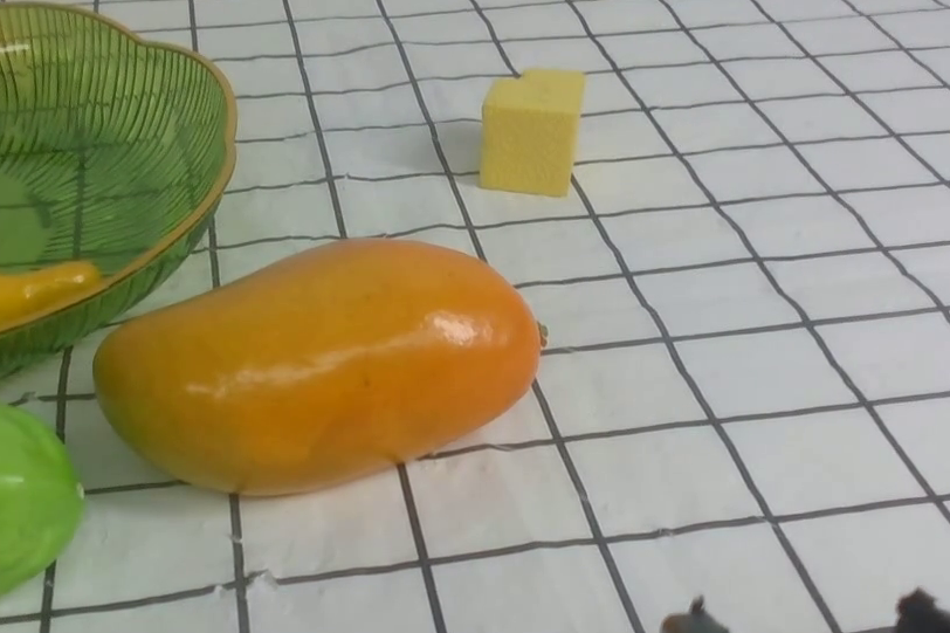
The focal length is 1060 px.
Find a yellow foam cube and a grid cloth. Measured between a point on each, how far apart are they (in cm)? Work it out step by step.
Yellow foam cube: pixel (531, 104), depth ≈ 39.9 cm
Grid cloth: pixel (807, 438), depth ≈ 31.4 cm
Difference across the image ≈ 14.3 cm
Depth difference = 39.9 - 31.4 = 8.5 cm
Straight-line distance = sqrt(difference across the image^2 + depth difference^2) = sqrt(14.3^2 + 8.5^2) = 16.6 cm
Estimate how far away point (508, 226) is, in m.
0.402
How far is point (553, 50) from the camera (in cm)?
52.0
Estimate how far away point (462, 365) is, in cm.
28.1
